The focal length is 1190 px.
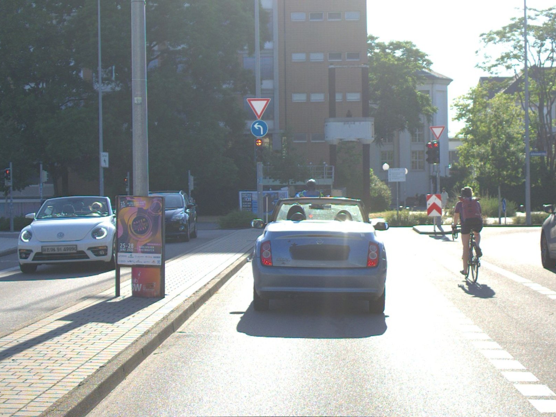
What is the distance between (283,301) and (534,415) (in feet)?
20.4

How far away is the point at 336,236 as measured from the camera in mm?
14039

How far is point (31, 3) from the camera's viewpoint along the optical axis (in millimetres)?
79003

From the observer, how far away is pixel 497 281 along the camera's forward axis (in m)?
20.1

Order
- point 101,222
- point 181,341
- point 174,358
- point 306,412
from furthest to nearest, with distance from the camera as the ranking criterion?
point 101,222
point 181,341
point 174,358
point 306,412

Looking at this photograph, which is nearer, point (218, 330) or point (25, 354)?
point (25, 354)

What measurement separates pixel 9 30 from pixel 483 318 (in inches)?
2737

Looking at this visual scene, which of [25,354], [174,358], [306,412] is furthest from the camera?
[174,358]

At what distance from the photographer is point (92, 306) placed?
13710 millimetres

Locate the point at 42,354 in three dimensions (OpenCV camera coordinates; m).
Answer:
(-1.93, 1.20, 9.79)

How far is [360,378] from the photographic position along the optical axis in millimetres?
9702

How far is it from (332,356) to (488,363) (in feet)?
4.69

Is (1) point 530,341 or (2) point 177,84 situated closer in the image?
(1) point 530,341

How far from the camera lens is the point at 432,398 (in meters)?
8.80

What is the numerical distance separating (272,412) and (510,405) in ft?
5.85

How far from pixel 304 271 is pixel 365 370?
3844mm

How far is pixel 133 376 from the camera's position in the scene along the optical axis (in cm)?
933

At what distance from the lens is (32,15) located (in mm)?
78519

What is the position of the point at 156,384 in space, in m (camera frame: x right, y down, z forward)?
(-0.93, 1.34, 9.16)

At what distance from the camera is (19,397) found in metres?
7.82

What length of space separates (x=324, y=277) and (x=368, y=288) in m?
0.53

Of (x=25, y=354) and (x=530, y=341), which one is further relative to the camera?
(x=530, y=341)

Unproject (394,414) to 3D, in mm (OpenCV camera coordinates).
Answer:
(803, 1409, 8207)
